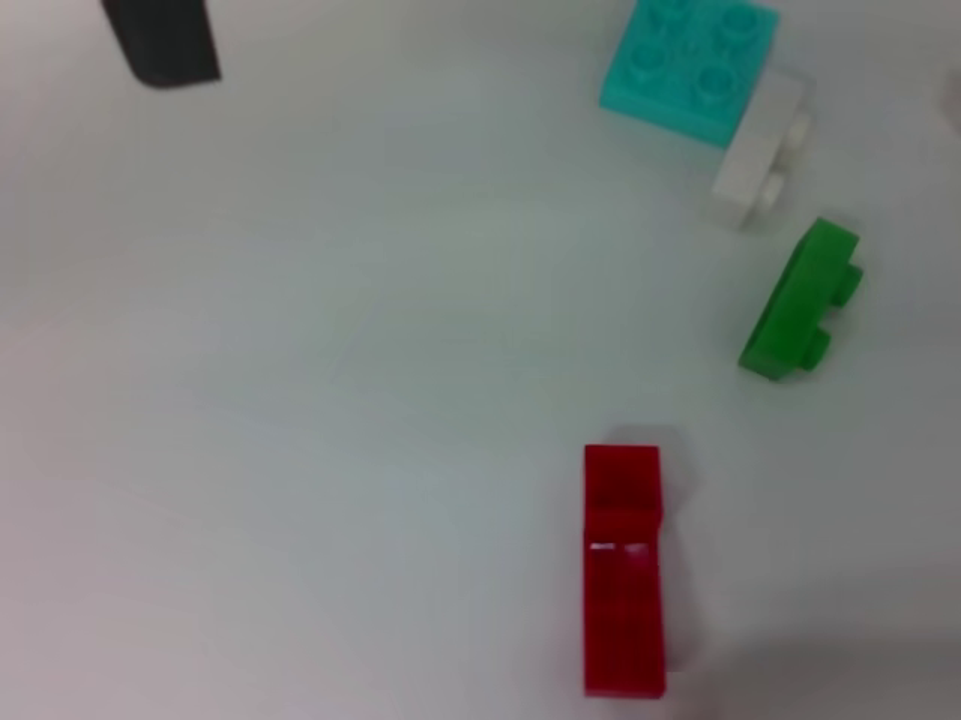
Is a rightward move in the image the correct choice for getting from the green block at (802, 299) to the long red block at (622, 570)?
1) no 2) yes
1
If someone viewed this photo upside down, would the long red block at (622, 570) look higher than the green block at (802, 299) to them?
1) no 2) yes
2
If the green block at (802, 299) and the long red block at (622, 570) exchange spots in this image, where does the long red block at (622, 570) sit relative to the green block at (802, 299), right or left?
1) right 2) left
1
